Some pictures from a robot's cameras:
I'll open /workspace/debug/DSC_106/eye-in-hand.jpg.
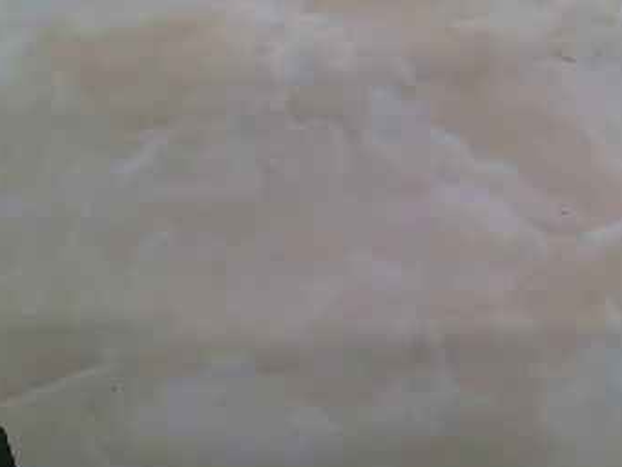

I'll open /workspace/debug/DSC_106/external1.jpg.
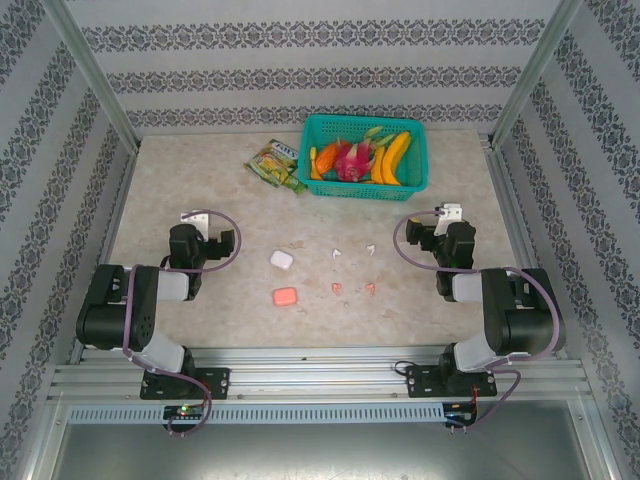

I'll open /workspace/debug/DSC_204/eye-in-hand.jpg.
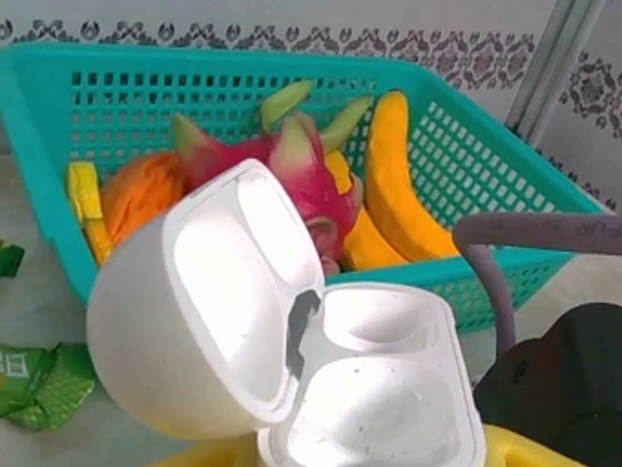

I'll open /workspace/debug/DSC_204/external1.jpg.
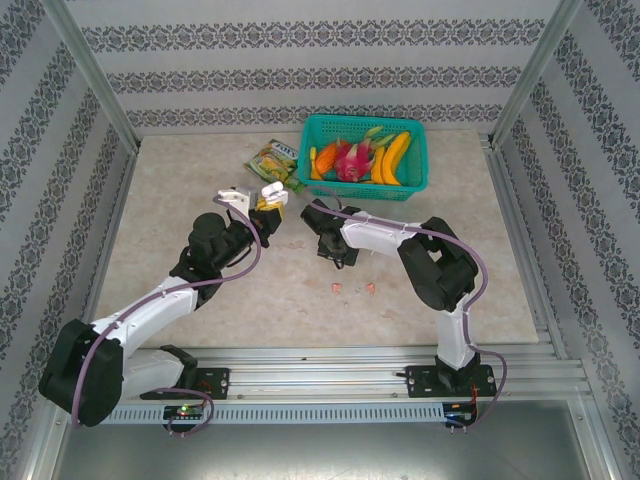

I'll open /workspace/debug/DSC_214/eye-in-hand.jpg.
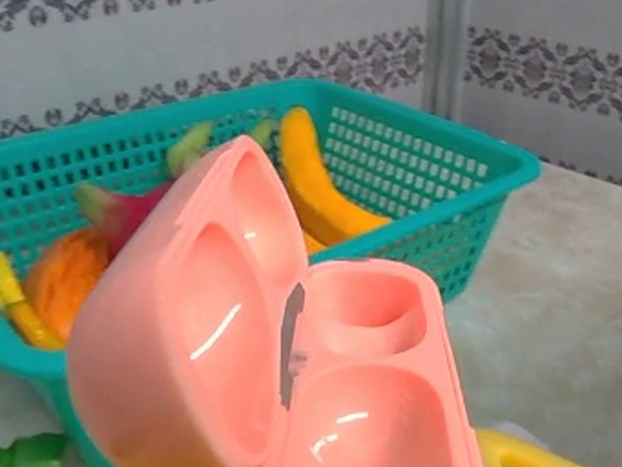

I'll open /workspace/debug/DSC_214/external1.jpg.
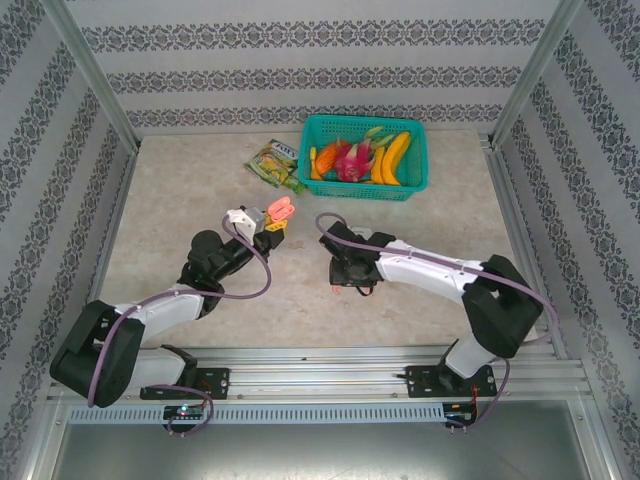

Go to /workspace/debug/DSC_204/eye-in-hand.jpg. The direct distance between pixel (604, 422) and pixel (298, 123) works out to 325 millimeters.
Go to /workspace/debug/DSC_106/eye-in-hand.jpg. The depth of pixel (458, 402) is 148 millimeters.
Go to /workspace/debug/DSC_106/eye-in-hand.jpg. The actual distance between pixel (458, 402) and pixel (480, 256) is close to 36 millimeters.
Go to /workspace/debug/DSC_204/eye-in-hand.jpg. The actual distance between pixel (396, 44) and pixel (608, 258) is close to 290 millimeters.
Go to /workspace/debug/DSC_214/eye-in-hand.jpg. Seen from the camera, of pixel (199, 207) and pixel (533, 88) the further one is pixel (533, 88).
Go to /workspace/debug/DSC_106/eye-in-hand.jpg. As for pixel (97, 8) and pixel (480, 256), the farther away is pixel (97, 8).
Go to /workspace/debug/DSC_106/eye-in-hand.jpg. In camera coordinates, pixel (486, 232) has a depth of 169 millimeters.
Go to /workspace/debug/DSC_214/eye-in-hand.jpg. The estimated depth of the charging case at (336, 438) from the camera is 73 millimeters.
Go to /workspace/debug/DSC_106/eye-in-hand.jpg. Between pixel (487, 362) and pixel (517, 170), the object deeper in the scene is pixel (517, 170).
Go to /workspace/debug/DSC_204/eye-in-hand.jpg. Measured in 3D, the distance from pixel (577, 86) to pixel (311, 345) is 835 millimeters.
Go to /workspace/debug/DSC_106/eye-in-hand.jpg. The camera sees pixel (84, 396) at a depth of 154 millimeters.
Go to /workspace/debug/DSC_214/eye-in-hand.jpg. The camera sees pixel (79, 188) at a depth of 452 millimeters.
